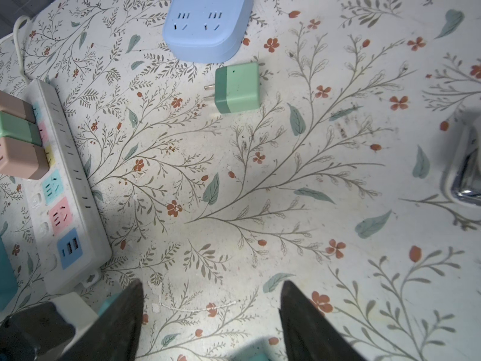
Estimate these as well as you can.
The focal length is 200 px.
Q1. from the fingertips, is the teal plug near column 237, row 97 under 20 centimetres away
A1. yep

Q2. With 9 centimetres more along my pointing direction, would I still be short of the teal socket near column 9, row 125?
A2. yep

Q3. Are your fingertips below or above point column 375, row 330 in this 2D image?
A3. above

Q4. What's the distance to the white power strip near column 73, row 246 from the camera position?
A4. 23.6 centimetres

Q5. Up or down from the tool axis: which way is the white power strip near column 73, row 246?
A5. down

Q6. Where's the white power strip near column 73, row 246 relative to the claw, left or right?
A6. left

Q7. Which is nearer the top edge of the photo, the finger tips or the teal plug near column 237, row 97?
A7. the teal plug near column 237, row 97

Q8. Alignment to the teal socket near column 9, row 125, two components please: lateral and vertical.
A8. left: 25.6 centimetres, then up: 2.4 centimetres

